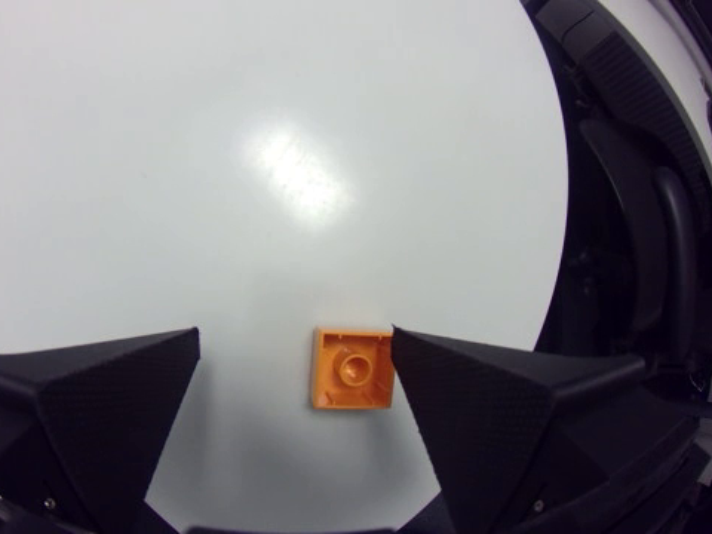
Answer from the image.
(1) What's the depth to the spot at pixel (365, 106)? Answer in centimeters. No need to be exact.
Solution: It's about 16 centimeters away.
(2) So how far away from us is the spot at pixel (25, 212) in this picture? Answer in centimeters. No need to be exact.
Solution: About 11 centimeters.
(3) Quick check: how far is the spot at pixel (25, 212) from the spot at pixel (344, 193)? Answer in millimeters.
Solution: My estimate is 175 millimeters.
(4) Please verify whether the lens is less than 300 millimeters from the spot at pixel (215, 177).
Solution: Yes.
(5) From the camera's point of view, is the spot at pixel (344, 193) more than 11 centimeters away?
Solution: Yes.
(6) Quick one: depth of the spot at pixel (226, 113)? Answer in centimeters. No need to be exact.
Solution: Somewhere near 14 centimeters.
